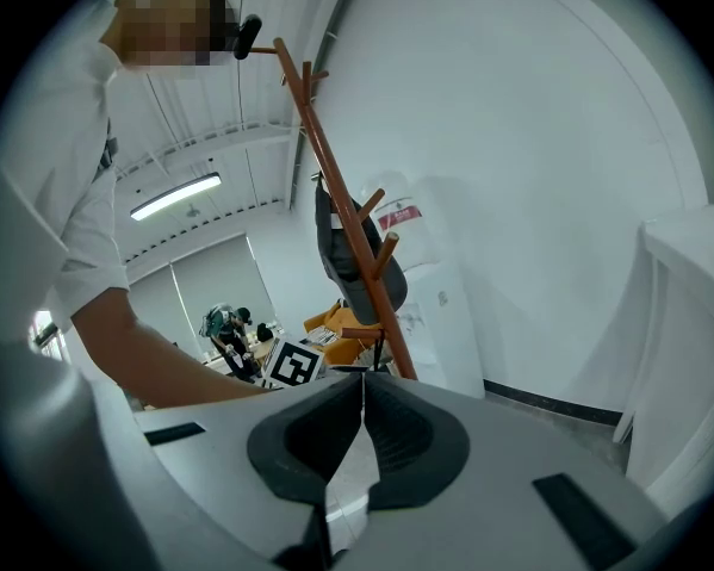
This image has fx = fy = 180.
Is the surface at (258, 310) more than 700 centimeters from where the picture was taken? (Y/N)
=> N
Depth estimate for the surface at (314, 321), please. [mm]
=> I'd estimate 2679 millimeters.
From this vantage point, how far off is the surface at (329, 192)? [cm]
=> Close to 30.9 centimeters.
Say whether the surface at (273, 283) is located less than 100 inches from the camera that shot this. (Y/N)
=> N
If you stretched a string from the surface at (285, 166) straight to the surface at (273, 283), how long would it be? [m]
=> The distance is about 2.118 meters.
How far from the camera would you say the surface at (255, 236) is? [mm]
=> I'd estimate 3257 millimeters.
